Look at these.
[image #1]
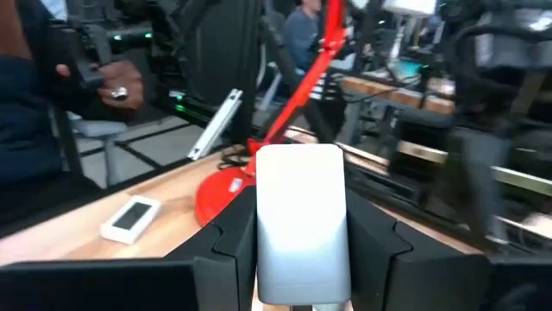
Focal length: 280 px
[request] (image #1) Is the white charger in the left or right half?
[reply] left
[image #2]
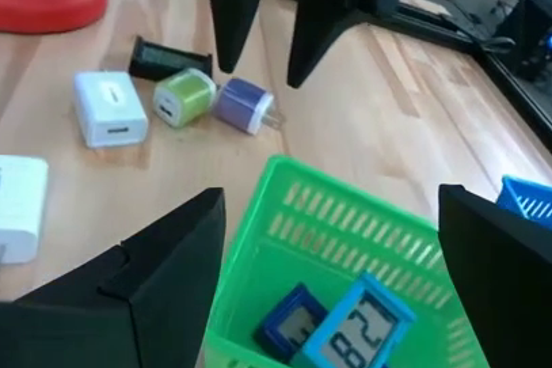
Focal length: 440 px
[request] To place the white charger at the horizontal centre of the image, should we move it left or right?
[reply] right
